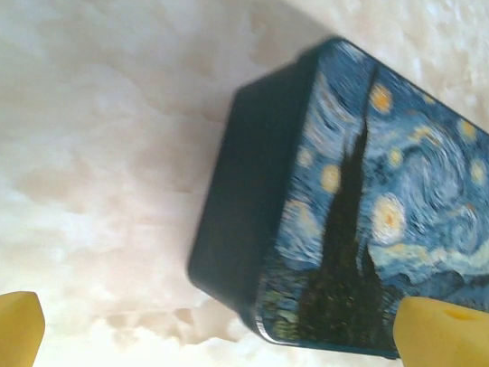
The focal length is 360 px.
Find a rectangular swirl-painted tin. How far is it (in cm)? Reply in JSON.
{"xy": [358, 197], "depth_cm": 15.3}
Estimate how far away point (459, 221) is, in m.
0.19
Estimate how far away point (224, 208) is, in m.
0.18
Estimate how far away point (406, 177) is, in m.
0.17
